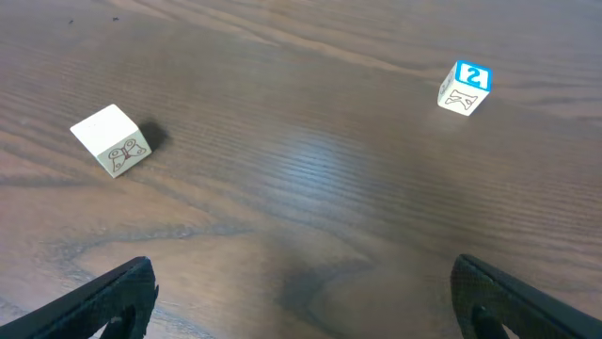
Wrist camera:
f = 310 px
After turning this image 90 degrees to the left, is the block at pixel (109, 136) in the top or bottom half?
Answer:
bottom
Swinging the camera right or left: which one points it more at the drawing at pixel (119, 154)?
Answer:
left
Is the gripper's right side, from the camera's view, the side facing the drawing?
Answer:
no
